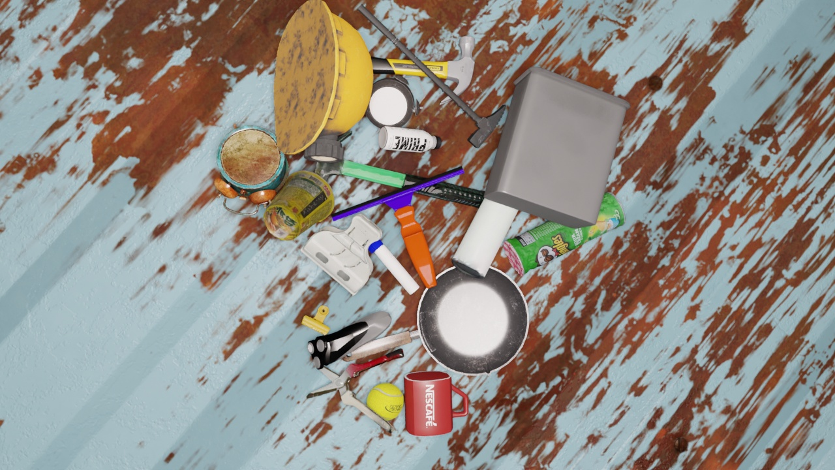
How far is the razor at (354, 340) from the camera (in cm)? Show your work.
Edge pixels: (311, 356), (391, 319)
Physical size parallel to the image plane ≈ 15.8 cm
Size in the image = √((391 - 311)² + (356 - 319)²) = 88 px
Focal length ≈ 600 px
Depth = focal length × physical size / size in the image = 600 × 15.8 / 88 = 107.7 cm
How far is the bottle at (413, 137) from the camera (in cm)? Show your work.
Edge pixels: (378, 137), (440, 142)
Physical size parallel to the image plane ≈ 11.4 cm
Size in the image = √((440 - 378)² + (142 - 137)²) = 62 px
Depth = focal length × physical size / size in the image = 600 × 11.4 / 62 = 110.3 cm
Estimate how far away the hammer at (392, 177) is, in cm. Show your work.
Edge pixels: (304, 155), (483, 191)
Physical size parallel to the image plane ≈ 33.6 cm
Size in the image = √((483 - 304)² + (191 - 155)²) = 183 px
Depth = focal length × physical size / size in the image = 600 × 33.6 / 183 = 110.2 cm
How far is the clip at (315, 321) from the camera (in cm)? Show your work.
Edge pixels: (321, 305), (321, 334)
Physical size parallel to the image plane ≈ 5.3 cm
Size in the image = 334 - 305 = 29 px
Depth = focal length × physical size / size in the image = 600 × 5.3 / 29 = 109.7 cm
